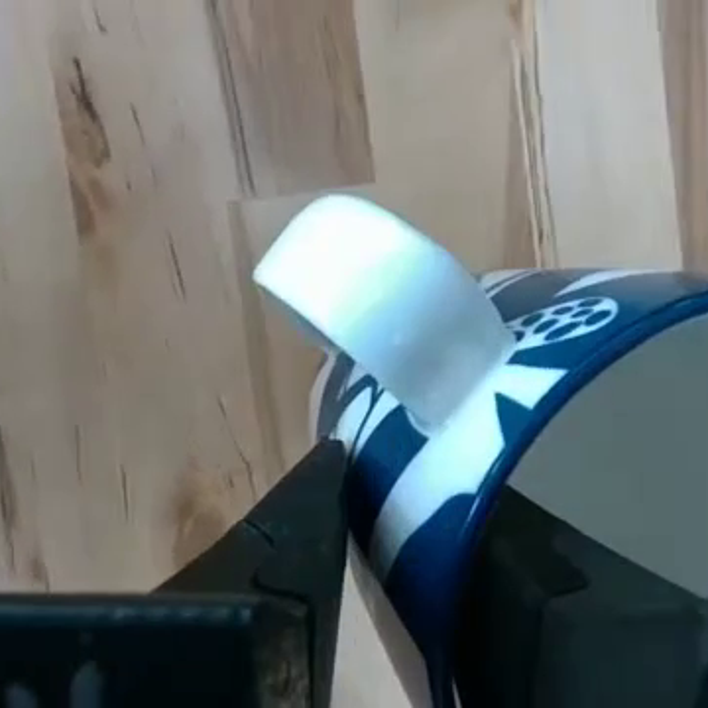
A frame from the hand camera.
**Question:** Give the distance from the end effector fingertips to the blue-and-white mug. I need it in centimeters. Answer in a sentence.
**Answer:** The blue-and-white mug is 5.9 cm away.

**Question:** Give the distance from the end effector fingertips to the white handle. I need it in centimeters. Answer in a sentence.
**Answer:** The white handle is 3.7 cm away.

